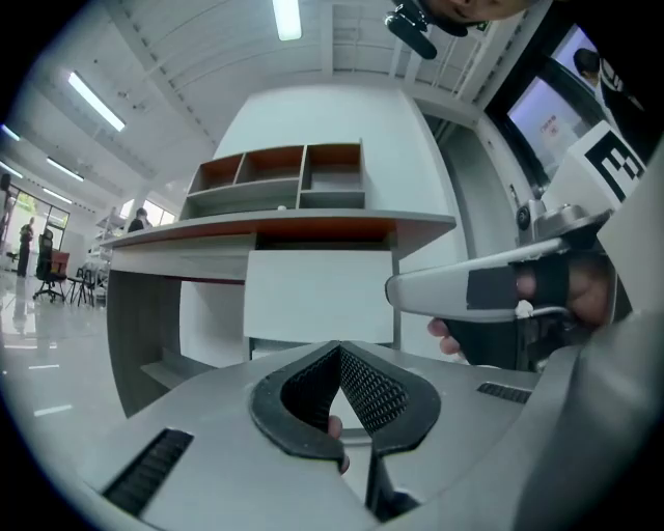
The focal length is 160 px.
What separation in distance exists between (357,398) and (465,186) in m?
2.519

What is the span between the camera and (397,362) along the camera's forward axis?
7.2 cm

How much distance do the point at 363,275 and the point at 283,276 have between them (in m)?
0.104

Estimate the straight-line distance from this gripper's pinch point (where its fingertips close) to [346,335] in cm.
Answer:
8.3

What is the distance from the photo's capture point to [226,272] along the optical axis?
21.5cm

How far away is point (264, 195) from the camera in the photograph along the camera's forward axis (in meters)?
0.634

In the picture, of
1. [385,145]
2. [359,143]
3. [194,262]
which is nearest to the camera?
[194,262]

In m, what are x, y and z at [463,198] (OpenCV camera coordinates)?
(1.615, -0.829, 1.613)

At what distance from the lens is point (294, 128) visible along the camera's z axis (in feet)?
2.647

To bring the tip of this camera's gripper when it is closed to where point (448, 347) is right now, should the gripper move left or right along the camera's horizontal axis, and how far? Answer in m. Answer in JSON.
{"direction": "right", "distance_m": 0.078}

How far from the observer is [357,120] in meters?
0.823

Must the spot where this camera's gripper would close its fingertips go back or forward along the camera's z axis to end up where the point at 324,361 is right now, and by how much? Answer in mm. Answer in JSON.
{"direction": "back", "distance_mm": 20}

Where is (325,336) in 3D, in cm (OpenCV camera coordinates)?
(-1.5, 9.2, 18.5)

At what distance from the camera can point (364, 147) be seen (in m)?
0.770

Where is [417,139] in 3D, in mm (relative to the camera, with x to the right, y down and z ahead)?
(521, -803, 796)

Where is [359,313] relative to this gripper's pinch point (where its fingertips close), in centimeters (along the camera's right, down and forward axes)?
(2.0, 1.0, 7.9)

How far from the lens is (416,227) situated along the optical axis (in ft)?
0.671

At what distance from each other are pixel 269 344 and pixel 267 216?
0.182 meters

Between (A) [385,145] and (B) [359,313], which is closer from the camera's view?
(B) [359,313]

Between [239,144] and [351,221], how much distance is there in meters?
1.155

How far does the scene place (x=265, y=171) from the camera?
72.3 cm

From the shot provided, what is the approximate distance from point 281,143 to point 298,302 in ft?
3.289

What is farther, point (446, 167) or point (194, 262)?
point (446, 167)

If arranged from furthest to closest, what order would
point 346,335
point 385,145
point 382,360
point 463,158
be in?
point 463,158, point 385,145, point 346,335, point 382,360

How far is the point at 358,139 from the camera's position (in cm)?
78.3

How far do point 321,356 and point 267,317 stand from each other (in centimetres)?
13.0

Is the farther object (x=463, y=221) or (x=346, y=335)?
(x=463, y=221)
